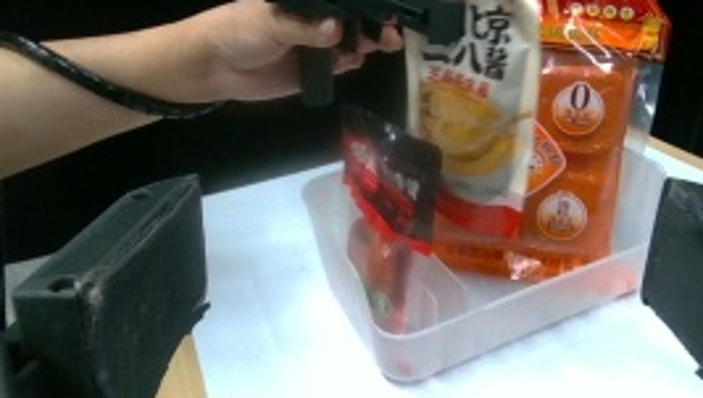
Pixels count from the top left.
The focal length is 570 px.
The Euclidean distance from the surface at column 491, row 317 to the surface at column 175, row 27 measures 28.4 centimeters.
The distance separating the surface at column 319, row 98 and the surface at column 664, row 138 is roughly 142.6 centimeters.
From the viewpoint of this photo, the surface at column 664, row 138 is 152.6 centimeters away.
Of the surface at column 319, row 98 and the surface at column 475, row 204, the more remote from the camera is the surface at column 319, row 98.
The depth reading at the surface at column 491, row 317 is 35.8 centimeters.
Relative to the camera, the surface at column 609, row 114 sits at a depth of 40.5 centimeters.
